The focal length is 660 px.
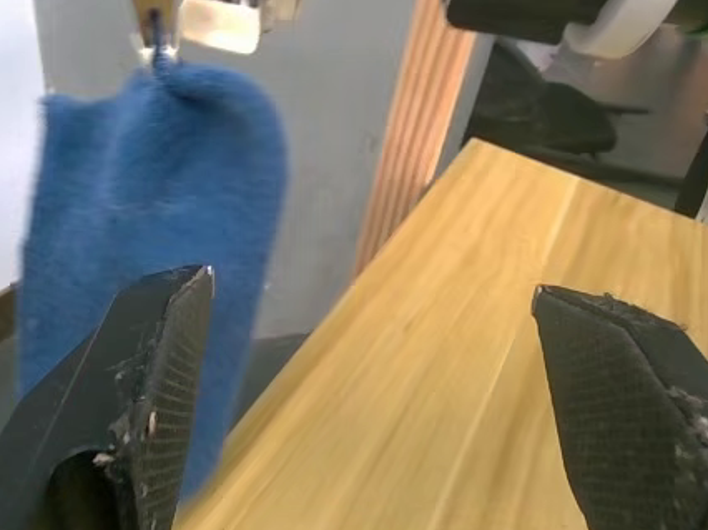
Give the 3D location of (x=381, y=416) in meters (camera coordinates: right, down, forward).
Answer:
(0.013, 0.070, 0.303)

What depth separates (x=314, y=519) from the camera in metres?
0.261

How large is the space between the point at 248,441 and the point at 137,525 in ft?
0.742

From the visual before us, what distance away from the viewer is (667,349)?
7.7cm

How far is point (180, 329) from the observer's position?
78 mm

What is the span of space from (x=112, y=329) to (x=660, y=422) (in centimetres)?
6.1

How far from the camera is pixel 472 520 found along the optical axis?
0.271 m

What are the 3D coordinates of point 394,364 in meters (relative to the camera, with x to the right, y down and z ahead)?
(0.020, 0.050, 0.326)

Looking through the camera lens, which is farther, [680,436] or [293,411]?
[293,411]

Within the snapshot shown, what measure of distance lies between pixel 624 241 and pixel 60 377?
0.448m

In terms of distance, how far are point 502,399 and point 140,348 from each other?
0.275m

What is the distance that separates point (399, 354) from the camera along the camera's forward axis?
33.3 centimetres

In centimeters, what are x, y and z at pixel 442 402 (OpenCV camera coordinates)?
(4.2, 6.6, 31.3)

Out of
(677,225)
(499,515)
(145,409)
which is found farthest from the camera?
(677,225)

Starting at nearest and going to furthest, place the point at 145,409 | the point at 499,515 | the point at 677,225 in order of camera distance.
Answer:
1. the point at 145,409
2. the point at 499,515
3. the point at 677,225

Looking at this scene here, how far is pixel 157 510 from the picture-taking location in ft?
0.226

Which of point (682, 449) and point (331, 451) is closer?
point (682, 449)

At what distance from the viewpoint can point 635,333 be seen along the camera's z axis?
0.262 feet

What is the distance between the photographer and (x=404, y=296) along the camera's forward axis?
0.368 meters

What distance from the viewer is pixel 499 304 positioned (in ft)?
1.236

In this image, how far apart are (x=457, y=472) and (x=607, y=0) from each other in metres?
0.211

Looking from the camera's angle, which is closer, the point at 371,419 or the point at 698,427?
the point at 698,427
